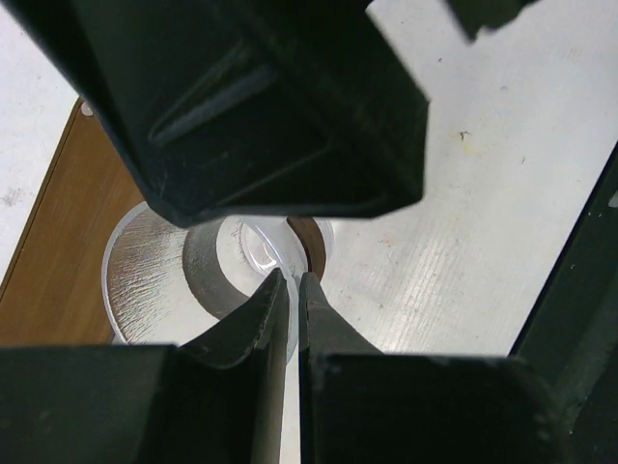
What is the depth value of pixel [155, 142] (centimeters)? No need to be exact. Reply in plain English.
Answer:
8 cm or so.
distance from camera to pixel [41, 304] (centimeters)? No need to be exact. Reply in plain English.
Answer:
Around 31 cm.
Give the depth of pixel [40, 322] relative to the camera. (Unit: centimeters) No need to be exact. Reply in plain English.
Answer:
Maybe 31 cm.
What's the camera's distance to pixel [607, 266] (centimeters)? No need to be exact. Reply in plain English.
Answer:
The depth is 29 cm.
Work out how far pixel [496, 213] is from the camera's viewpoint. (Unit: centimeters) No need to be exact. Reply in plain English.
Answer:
Around 30 cm.
